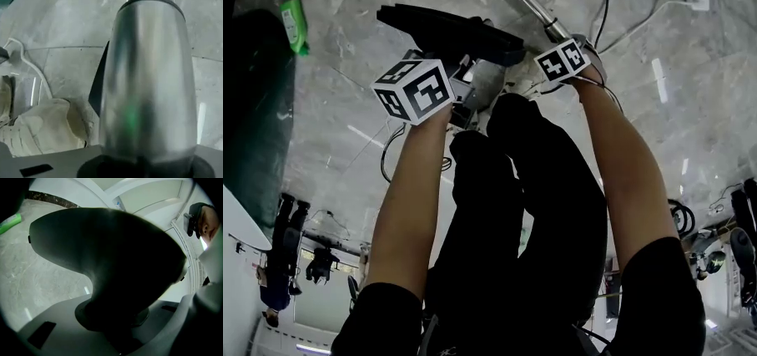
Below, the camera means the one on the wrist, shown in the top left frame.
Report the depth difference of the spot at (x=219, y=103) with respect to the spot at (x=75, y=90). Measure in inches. -3
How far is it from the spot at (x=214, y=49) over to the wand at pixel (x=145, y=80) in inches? 5
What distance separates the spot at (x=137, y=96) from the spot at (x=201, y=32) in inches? 6
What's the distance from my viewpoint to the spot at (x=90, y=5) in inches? 7
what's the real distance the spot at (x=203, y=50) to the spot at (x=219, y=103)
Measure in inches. 3
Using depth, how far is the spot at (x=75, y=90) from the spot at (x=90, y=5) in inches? 6
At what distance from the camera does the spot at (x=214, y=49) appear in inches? 4
